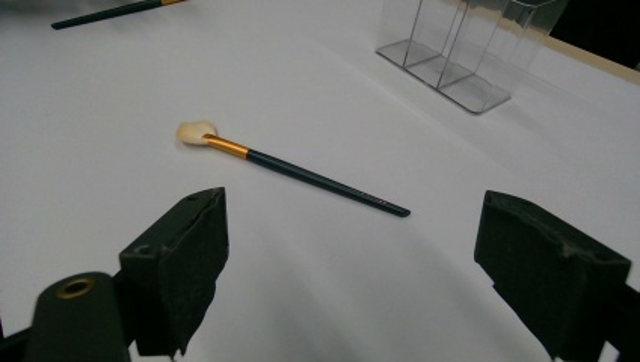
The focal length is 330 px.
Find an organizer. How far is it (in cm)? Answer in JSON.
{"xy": [462, 42], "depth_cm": 25.0}
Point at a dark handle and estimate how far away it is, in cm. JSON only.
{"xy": [273, 163], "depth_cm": 21.1}
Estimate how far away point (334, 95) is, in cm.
27.5
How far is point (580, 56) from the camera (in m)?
0.382
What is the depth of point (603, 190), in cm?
21.7
